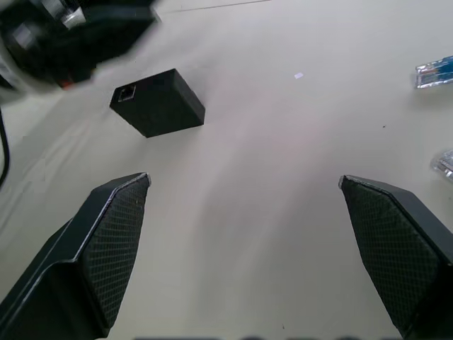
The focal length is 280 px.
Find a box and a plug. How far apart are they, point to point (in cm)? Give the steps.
Box: pixel (158, 103), depth ≈ 19.7 cm
Plug: pixel (435, 70), depth ≈ 14.1 cm
Offset across the image ≈ 15.4 cm
Depth offset = 19.7 − 14.1 = 5.6 cm
Straight-line distance = √(offset across the image² + depth offset²) = √(15.4² + 5.6²) = 16.4 cm
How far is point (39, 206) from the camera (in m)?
0.26
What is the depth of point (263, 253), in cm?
13.1
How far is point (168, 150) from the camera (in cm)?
20.9
